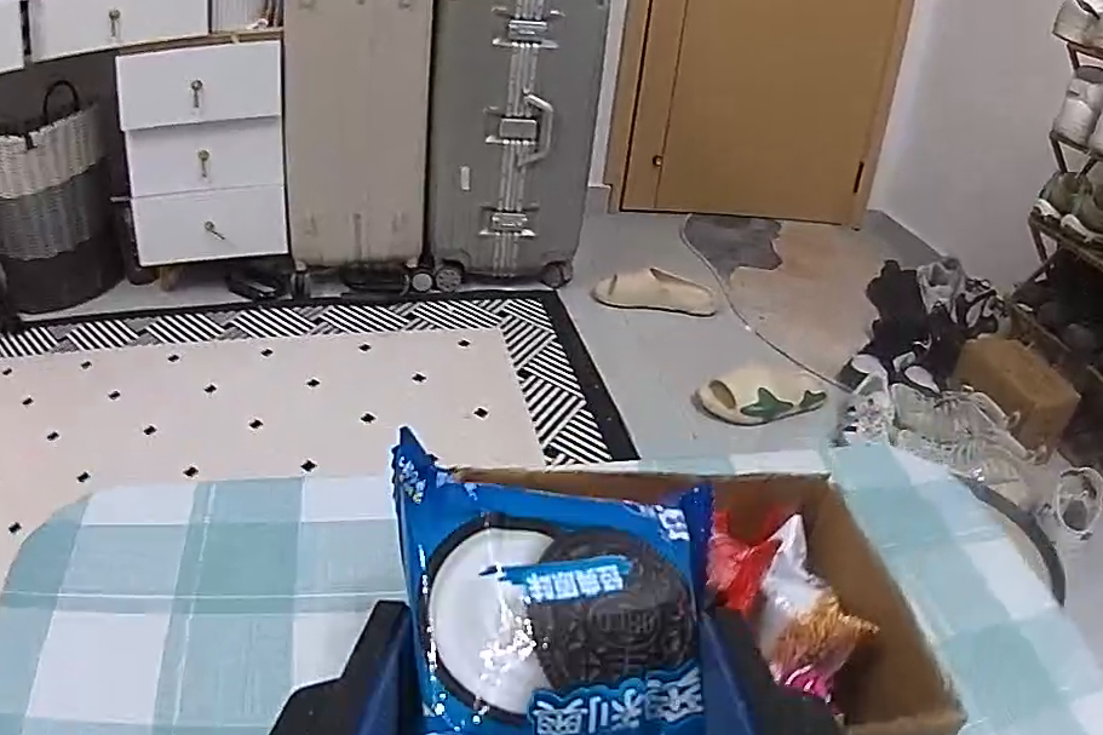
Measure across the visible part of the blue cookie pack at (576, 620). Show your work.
Physical size ≈ 4.5 cm
Edge pixels: (413, 623), (697, 619)
Size in the image = √((697 - 413)² + (623 - 619)²) = 284 px
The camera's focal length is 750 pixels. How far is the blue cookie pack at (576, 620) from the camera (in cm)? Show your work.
Distance = focal length · physical size / size in the image = 750 · 4.5 / 284 = 11.9 cm
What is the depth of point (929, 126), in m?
2.112
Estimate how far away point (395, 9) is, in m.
1.279
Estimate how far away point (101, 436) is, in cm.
114.0
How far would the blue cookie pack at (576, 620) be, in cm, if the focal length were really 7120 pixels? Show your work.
Distance = focal length · physical size / size in the image = 7120 · 4.5 / 284 = 112.8 cm
